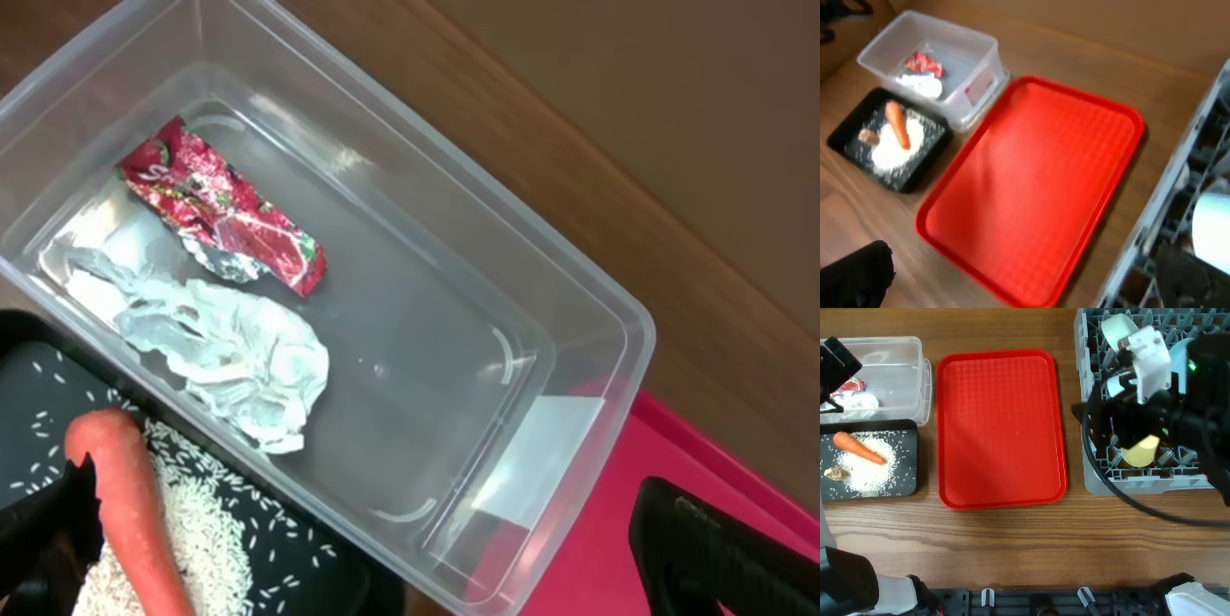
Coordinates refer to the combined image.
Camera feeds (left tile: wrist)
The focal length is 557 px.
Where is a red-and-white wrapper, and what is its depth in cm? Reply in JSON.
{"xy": [222, 216], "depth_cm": 34.4}
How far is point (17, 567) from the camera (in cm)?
7.5
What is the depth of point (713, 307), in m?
0.445
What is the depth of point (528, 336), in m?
0.381
